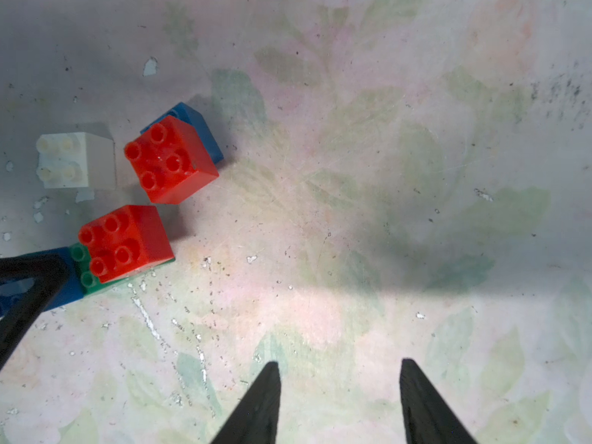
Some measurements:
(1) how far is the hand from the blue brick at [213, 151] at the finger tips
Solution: 13.8 cm
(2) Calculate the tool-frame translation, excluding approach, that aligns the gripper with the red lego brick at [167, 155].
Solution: left: 8.4 cm, up: 5.8 cm
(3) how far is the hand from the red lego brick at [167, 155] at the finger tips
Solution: 12.2 cm
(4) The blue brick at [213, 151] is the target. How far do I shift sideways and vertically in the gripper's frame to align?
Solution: left: 7.7 cm, up: 5.3 cm
